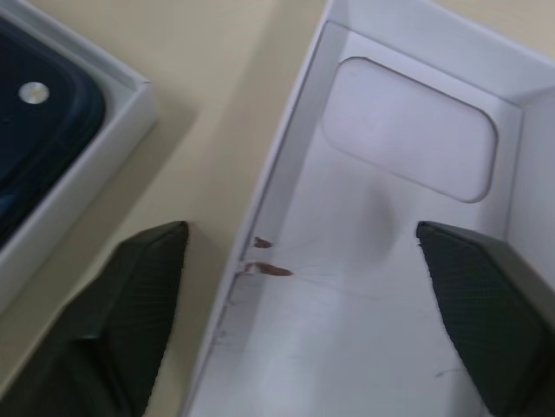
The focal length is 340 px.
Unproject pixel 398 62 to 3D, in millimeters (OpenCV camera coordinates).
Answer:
(47, -54, 127)

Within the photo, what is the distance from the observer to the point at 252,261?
98mm

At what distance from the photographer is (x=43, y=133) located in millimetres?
83

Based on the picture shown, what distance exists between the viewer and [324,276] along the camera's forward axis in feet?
0.333

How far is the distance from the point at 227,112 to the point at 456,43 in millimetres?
87

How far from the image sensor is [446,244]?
0.275 feet

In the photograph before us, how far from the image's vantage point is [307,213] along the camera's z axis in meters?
0.105

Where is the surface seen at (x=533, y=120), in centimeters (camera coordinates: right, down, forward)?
(10.2, -3.4, 13.2)

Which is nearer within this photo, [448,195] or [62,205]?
[62,205]

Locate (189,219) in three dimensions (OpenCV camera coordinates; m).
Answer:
(-0.025, 0.003, 0.102)

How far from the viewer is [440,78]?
0.424 ft

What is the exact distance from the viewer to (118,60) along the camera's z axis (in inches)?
3.76

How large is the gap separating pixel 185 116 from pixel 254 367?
77mm

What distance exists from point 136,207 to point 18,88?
4.1cm

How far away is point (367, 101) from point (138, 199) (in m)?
0.085

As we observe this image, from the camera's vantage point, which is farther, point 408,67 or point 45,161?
point 408,67

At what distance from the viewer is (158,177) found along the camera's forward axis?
0.333ft

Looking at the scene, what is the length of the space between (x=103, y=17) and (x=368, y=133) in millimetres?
93

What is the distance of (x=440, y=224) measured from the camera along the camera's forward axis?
3.60 inches

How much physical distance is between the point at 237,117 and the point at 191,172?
2.5cm

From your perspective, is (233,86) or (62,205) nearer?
(62,205)
